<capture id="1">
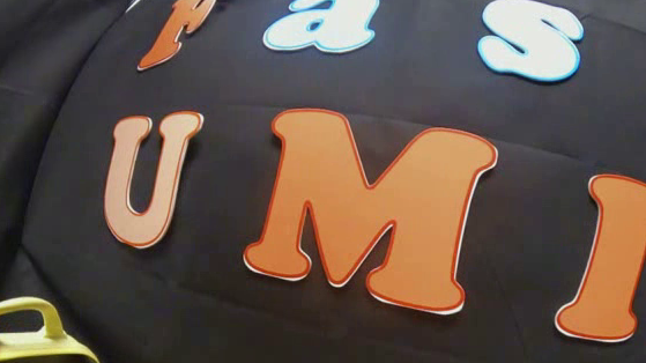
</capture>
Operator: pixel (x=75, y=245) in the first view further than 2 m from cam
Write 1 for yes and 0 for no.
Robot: 0
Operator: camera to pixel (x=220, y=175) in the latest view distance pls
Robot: 0.648 m
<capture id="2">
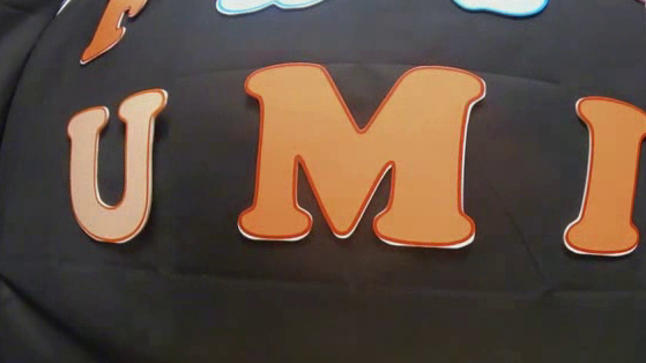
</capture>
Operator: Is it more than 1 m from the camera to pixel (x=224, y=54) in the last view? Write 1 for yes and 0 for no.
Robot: 0
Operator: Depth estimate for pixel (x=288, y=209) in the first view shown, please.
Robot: 0.583 m
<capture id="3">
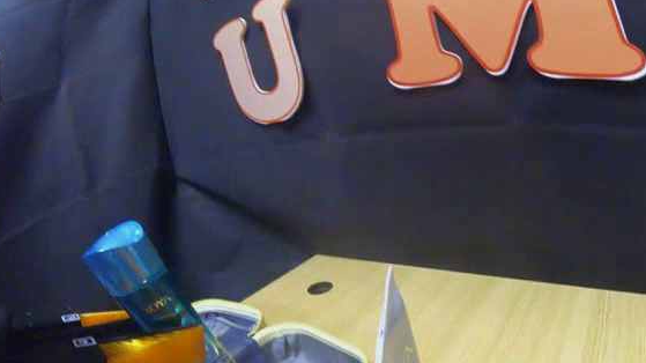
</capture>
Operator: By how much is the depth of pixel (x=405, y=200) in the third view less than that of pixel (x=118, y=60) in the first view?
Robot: 0.203 m
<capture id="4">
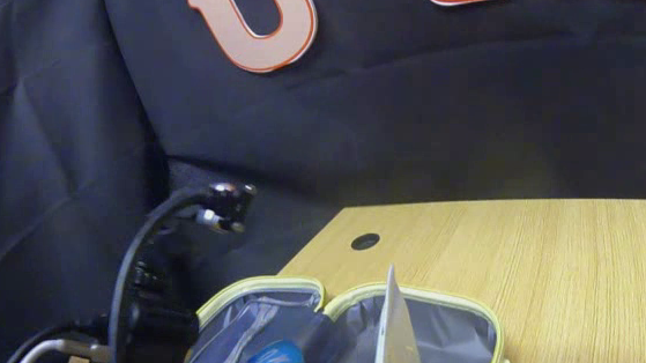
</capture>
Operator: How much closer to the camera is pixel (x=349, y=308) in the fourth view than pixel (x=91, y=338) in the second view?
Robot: 0.218 m
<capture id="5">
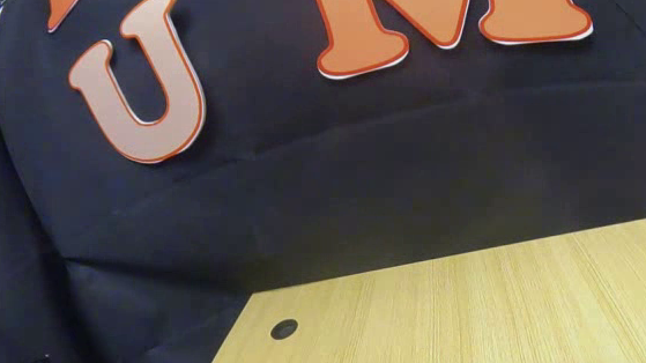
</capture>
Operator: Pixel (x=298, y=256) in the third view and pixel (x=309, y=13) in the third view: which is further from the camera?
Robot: pixel (x=298, y=256) in the third view
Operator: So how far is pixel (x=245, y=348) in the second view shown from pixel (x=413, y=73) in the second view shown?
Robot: 0.553 m
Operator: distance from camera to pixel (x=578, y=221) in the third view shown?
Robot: 0.467 m
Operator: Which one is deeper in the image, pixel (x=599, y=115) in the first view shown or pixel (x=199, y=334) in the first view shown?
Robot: pixel (x=199, y=334) in the first view shown
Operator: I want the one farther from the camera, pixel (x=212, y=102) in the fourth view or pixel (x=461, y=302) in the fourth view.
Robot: pixel (x=212, y=102) in the fourth view
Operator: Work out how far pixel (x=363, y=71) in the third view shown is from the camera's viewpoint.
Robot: 0.600 m
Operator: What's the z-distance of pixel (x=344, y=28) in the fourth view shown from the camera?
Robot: 0.557 m
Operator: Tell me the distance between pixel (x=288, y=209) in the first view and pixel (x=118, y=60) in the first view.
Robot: 0.719 m
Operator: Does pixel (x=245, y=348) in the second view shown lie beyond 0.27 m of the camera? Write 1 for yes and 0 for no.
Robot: 1
